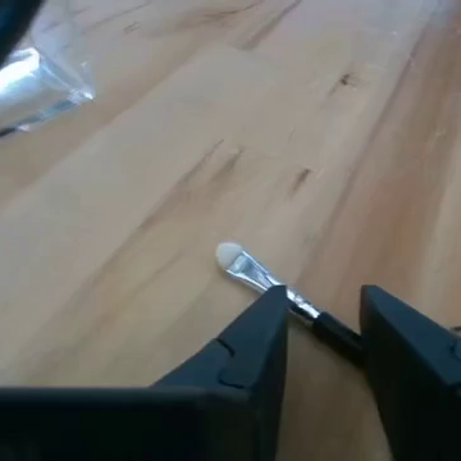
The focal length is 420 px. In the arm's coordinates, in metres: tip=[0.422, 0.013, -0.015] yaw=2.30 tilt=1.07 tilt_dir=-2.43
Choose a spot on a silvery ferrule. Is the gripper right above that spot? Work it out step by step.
Silvery ferrule: pixel (302, 305)
Spot straight below the gripper: (326, 308)
Error right in the picture ≈ -0.006 m
Error up in the picture ≈ 0.000 m
Picture right, in the arm's axes = (cos(yaw), sin(yaw)) = (cos(2.30), sin(2.30)) = (-0.666, 0.746)
Picture up, in the arm's axes = (-sin(yaw), cos(yaw)) = (-0.746, -0.666)
Move = error right * picture right + error up * picture up = -0.006 * (-0.666, 0.746) + 0.000 * (-0.746, -0.666) = (0.004, -0.004) m
Goal = tip + move = (0.422, 0.013) + (0.004, -0.004) = (0.426, 0.009) m
Distance to move = sqrt(0.004^2 + (-0.004)^2) = 0.006 m
Lined up (within 0.02 m)? 0.006 < 0.02, so yes
